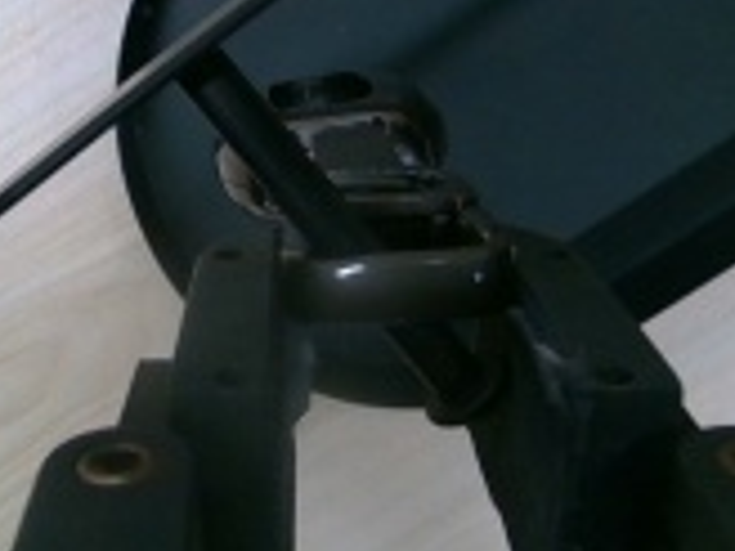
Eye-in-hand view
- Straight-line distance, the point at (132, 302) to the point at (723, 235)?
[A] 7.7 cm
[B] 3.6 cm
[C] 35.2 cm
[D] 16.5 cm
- D
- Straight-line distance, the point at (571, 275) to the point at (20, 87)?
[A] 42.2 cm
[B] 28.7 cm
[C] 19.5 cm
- C
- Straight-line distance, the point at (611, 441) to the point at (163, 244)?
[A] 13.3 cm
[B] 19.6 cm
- B
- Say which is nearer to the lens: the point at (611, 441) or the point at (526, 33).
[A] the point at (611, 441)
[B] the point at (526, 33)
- A
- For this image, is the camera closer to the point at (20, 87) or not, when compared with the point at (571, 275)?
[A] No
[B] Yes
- A
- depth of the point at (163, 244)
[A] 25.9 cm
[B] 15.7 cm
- A
